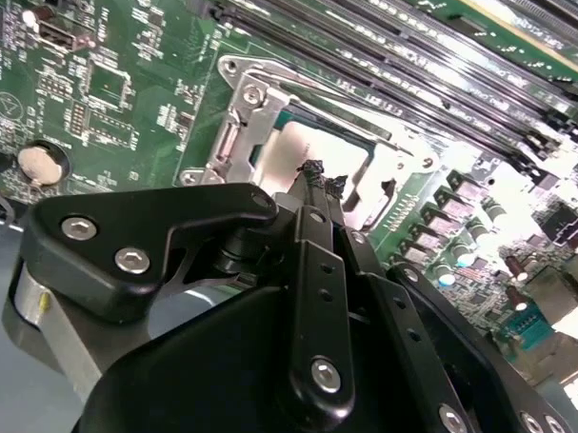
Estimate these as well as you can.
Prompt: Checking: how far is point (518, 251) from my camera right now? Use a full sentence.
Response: The scene depth at point (518, 251) is 7.5 inches.

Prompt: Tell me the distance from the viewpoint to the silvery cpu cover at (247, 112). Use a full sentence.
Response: The scene depth at the silvery cpu cover at (247, 112) is 6.2 inches.

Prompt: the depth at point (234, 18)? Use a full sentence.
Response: From where the picture was taken, point (234, 18) is about 5.4 inches away.

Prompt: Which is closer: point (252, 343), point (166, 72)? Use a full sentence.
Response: Of point (252, 343) and point (166, 72), the one in front from the camera's view is point (252, 343).

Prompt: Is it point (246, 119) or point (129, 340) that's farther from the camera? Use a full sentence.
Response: From the camera's viewpoint, the farther of point (246, 119) and point (129, 340) is point (246, 119).

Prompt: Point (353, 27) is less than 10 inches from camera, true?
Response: yes

